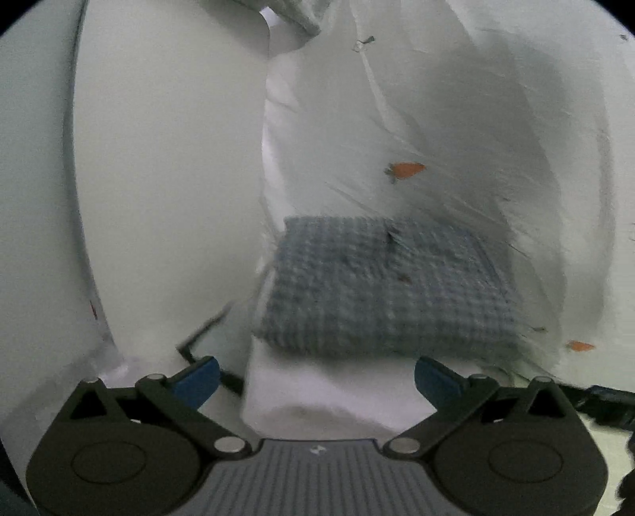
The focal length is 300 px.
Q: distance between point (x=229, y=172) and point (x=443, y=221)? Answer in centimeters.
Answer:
38 centimeters
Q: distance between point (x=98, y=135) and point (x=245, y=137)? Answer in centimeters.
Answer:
29 centimeters
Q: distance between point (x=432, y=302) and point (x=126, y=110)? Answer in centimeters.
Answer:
41 centimeters
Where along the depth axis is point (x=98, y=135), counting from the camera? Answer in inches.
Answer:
10 inches
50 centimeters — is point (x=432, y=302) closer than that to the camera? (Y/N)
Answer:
Y
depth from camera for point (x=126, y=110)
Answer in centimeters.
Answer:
26 centimeters
